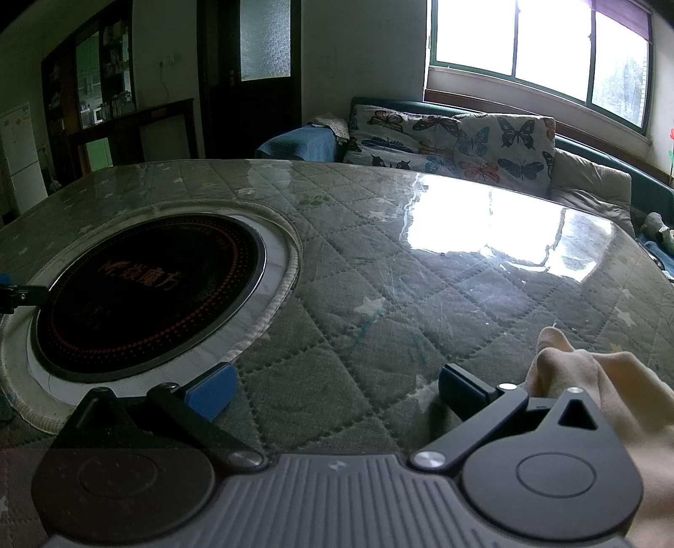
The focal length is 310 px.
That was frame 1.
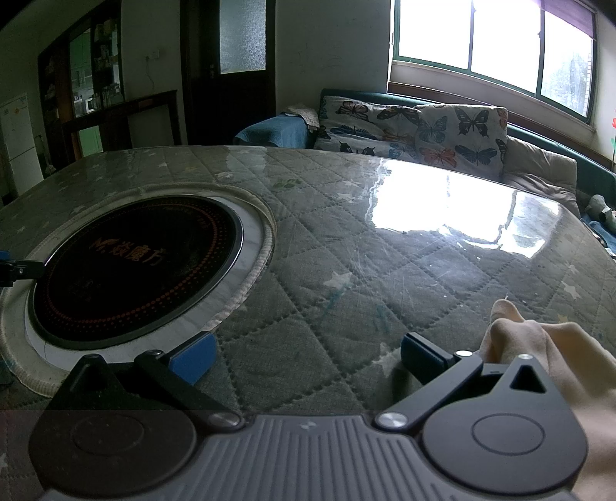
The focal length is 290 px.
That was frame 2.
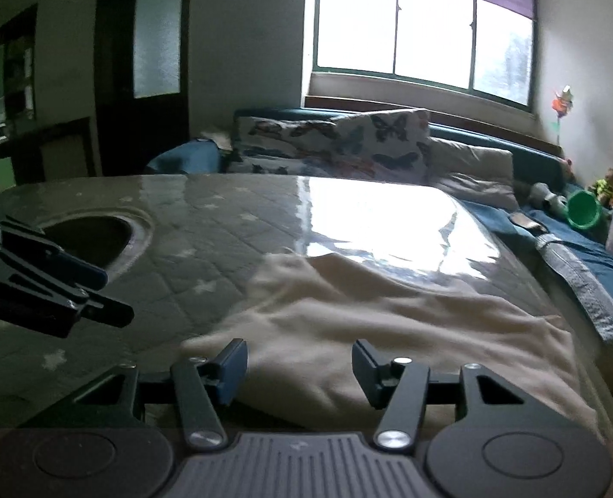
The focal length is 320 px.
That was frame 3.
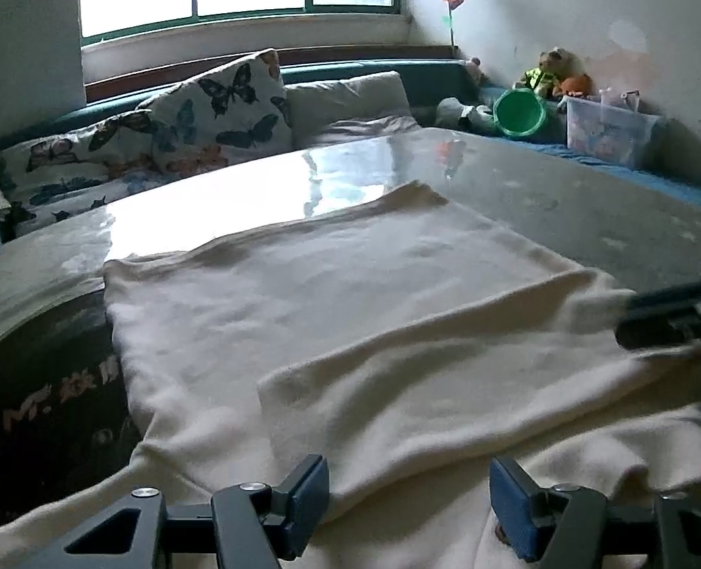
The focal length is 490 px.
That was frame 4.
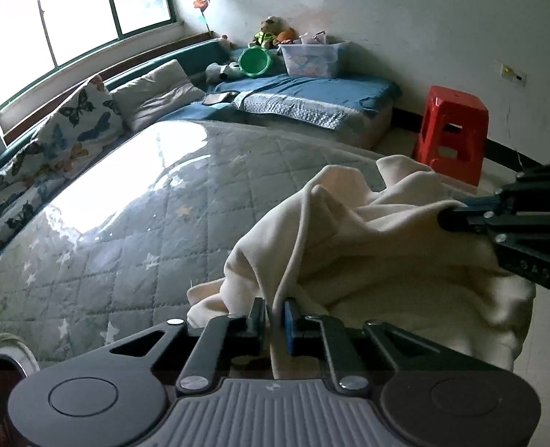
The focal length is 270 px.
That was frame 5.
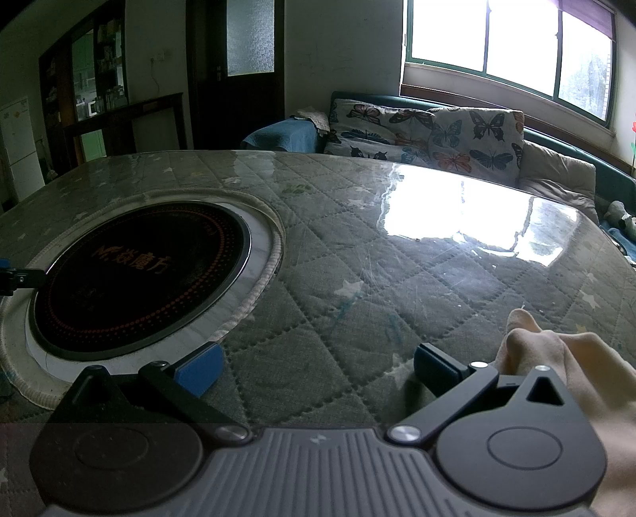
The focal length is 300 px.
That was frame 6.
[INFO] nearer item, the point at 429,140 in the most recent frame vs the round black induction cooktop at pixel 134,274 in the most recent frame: the round black induction cooktop at pixel 134,274 in the most recent frame
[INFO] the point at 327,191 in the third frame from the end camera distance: 49.0 centimetres
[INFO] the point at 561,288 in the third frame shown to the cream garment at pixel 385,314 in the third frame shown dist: 136.4 centimetres
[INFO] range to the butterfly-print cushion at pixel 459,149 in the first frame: 142.9 centimetres
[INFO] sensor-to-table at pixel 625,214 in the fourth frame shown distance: 43.1 centimetres
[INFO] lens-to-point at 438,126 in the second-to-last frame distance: 103.9 centimetres
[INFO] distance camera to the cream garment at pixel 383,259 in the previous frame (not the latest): 19.3 centimetres
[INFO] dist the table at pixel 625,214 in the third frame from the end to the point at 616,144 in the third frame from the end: 167.5 centimetres
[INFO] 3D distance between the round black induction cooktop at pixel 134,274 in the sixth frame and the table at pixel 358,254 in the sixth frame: 19.3 centimetres
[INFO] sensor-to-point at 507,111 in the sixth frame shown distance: 123.1 centimetres
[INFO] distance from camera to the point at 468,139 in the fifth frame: 110.8 centimetres
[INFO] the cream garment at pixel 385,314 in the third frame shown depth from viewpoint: 22.7 centimetres
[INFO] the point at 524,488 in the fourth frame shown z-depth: 10.6 centimetres
